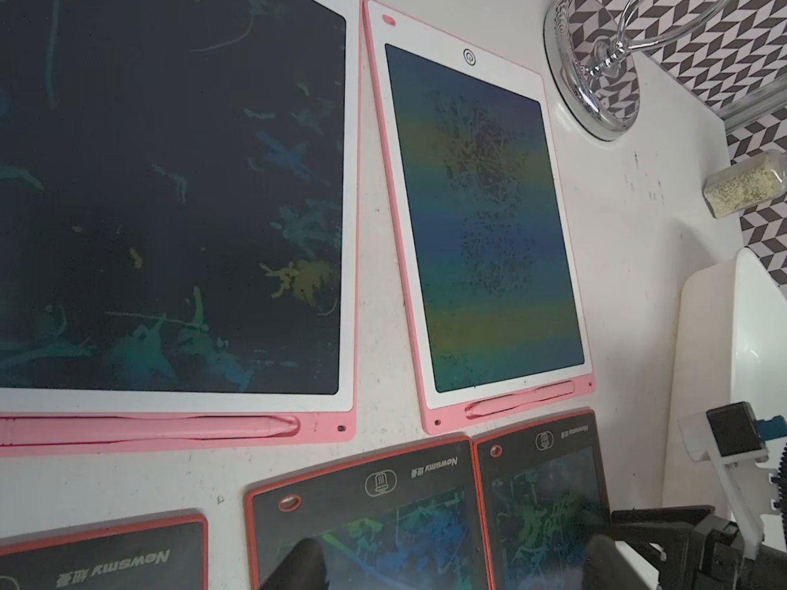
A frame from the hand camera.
the pink tablet at <97, 275> distance along gripper axis (centimeters): 12.1
the pink tablet at <97, 275> offset left or right (centimeters): 14.8 left
